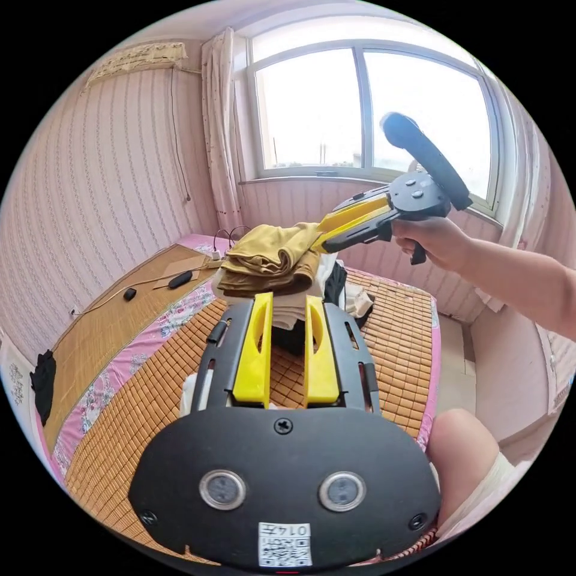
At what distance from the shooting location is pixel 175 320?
24.70 inches

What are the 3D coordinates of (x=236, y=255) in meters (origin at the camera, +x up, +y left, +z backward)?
(0.097, 0.136, -0.412)

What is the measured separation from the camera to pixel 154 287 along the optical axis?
810 millimetres

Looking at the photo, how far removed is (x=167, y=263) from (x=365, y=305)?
1240 mm

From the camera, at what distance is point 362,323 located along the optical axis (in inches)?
19.99

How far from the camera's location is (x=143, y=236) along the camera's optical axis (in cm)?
113.0

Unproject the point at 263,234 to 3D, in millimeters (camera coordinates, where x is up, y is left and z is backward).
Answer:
(174, 75, -473)

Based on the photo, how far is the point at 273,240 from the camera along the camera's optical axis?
444mm

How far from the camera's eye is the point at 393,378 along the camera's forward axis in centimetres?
38.9

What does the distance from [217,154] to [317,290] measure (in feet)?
5.962

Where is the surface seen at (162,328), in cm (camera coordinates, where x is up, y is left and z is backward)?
(-14.9, 54.4, -59.7)

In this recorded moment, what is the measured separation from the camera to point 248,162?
4.404 feet

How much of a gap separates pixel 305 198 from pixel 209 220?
1.183 m

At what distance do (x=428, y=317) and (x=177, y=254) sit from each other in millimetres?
1531

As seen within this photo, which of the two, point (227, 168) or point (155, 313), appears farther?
point (227, 168)

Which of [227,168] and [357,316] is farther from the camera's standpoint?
[227,168]

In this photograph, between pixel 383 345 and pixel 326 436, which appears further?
pixel 383 345

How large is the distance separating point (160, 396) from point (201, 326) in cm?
30.3

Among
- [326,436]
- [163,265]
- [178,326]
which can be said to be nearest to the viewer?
[326,436]

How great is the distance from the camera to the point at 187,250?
1103 mm

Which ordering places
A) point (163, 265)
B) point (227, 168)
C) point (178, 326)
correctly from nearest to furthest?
point (178, 326), point (163, 265), point (227, 168)

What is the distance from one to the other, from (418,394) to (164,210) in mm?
2081

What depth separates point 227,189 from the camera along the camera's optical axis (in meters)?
1.445
